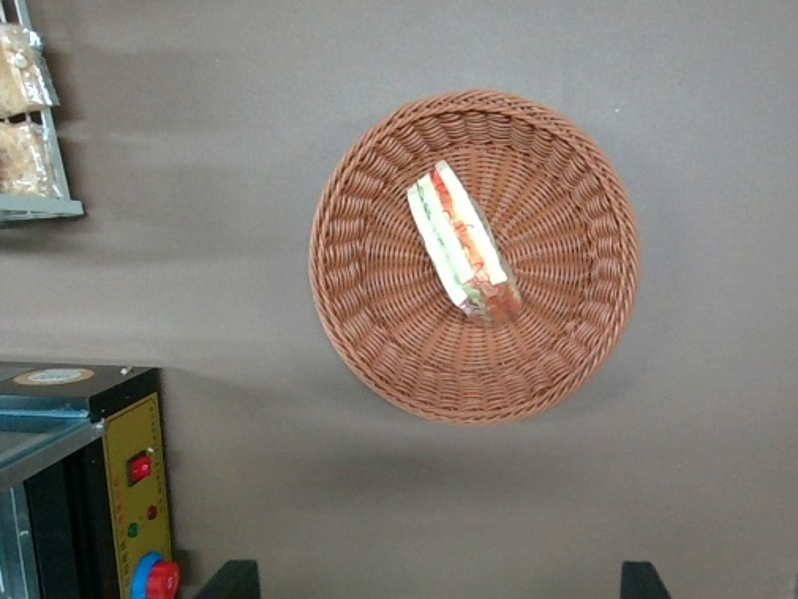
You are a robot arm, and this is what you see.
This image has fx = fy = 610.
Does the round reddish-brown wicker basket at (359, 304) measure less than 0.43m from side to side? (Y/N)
Y
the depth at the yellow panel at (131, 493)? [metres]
Somewhere near 0.566m.
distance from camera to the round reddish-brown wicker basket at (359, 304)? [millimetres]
Approximately 586mm.
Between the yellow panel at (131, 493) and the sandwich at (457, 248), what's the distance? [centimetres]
Looks like 38.0cm.
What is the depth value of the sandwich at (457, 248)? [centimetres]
Roughly 49.2cm.
